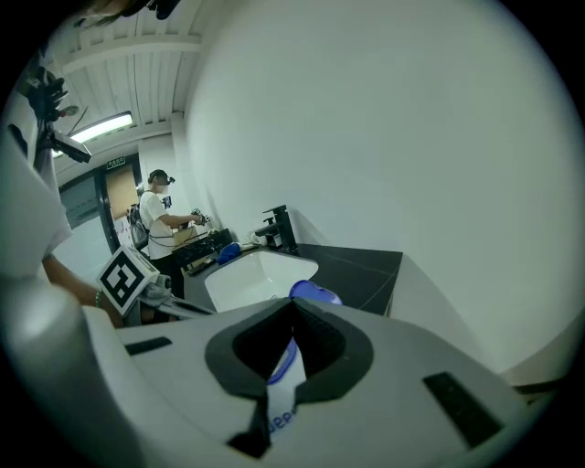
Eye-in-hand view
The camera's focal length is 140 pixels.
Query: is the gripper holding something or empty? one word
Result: Holding
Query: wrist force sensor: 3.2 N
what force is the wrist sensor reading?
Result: The wrist force sensor reads 3.2 N.
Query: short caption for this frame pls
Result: Gripper view of a washroom counter
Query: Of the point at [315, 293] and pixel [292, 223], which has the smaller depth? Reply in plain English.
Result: Of pixel [292, 223] and the point at [315, 293], the one nearer the lens is the point at [315, 293].
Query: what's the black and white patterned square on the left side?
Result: A fiducial marker
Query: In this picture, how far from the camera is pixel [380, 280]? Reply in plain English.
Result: Along the camera's viewing axis, pixel [380, 280] is 24.2 cm out.
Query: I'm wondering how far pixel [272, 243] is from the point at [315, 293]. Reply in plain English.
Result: Straight-line distance, the point at [315, 293] to pixel [272, 243]: 44.5 cm.
